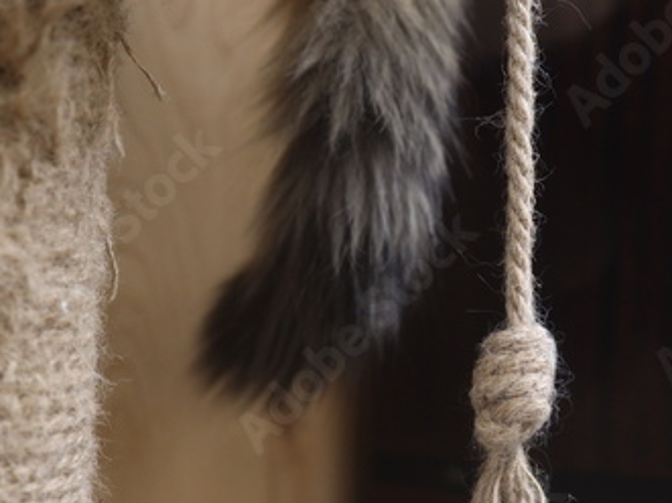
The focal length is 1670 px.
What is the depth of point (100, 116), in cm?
42.3
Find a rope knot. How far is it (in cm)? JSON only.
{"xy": [514, 386], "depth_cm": 40.6}
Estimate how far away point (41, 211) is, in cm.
40.4
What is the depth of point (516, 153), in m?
0.416
